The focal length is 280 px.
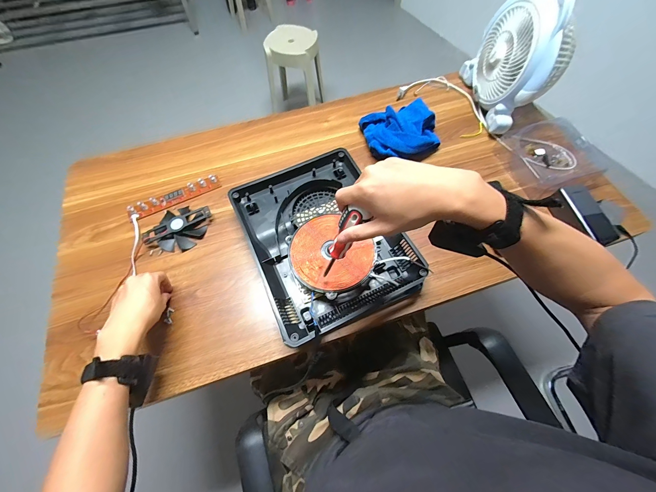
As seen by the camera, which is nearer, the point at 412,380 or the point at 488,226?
the point at 488,226

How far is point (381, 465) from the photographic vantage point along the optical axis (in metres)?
0.348

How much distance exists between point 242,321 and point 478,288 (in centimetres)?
45.0

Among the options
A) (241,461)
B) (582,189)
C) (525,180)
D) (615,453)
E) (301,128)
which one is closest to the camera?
(615,453)

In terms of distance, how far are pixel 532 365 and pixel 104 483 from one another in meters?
1.237

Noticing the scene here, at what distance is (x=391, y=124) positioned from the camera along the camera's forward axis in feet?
2.032

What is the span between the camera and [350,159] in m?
0.609

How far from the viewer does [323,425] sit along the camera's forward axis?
0.551 meters

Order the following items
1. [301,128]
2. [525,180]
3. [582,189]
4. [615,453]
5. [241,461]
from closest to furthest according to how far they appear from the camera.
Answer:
[615,453] → [241,461] → [582,189] → [525,180] → [301,128]

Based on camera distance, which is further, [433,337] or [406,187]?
[433,337]

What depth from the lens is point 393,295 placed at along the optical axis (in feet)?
1.691

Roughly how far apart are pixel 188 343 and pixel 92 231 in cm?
34.0

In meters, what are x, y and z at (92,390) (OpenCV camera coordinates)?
(-0.280, 0.172, 0.332)

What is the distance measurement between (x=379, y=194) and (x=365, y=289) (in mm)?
268

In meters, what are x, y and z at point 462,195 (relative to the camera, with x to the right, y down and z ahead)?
(0.135, -0.050, 0.279)

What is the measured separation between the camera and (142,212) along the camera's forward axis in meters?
0.616

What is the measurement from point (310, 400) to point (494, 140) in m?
0.754

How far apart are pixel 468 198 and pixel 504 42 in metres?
0.616

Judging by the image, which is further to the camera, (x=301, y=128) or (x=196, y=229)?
(x=301, y=128)

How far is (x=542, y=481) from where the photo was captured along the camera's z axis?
0.240m

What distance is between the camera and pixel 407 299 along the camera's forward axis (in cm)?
51.9

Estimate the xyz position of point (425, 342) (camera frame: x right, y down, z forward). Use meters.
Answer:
(0.236, 0.234, 0.676)

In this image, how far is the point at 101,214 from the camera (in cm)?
61.1
